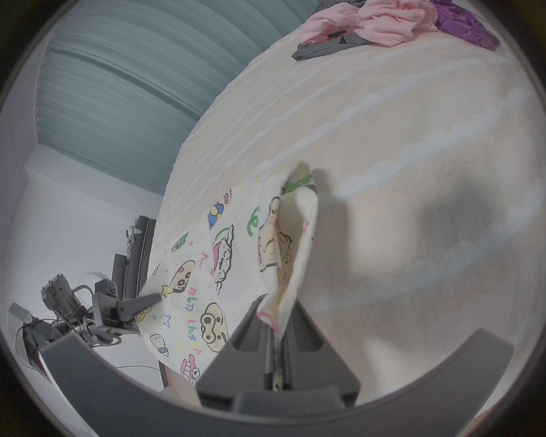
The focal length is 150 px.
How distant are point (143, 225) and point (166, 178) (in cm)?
78.4

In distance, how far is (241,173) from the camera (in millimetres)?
216

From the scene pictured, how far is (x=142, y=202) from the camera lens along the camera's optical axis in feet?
5.932

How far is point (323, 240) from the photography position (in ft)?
0.356

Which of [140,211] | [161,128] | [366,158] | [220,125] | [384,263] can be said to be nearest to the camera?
[384,263]

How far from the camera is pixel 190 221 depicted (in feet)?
1.029

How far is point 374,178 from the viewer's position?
0.310ft

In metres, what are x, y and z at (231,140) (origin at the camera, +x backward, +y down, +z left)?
(-0.297, -0.175, 0.091)

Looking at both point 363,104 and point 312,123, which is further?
point 312,123

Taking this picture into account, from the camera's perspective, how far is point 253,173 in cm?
19.4

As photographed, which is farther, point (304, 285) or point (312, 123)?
point (312, 123)

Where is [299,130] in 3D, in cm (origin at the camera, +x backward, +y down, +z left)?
(-15.9, -10.6, -3.3)

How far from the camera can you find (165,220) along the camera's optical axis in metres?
0.561

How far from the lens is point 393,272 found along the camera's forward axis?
71 mm

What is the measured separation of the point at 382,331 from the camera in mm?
62

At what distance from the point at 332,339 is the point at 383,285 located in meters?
0.050

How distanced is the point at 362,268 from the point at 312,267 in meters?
0.036

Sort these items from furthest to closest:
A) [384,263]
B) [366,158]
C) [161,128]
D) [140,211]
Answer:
[140,211], [161,128], [366,158], [384,263]

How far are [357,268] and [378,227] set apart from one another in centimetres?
3.1

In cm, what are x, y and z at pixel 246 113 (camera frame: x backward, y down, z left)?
(-29.9, -24.7, 6.1)

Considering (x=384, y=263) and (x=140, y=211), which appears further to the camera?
(x=140, y=211)

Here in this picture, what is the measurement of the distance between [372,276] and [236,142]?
0.984 feet

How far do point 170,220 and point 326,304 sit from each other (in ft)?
1.881
